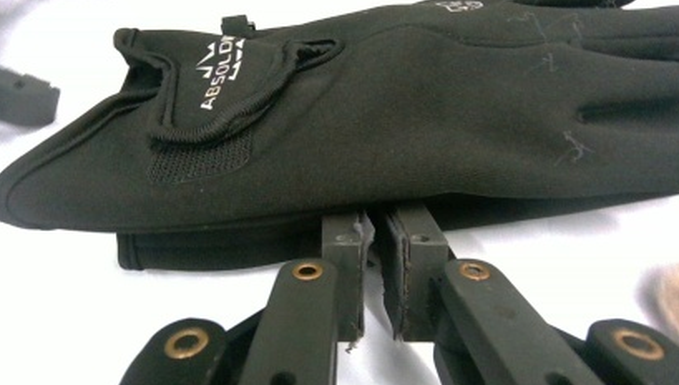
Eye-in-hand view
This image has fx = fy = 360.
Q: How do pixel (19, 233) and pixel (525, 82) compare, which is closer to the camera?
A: pixel (525, 82)
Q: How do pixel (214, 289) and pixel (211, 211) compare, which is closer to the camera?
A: pixel (211, 211)
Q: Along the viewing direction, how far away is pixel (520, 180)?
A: 8 cm
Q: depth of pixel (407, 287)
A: 7 cm
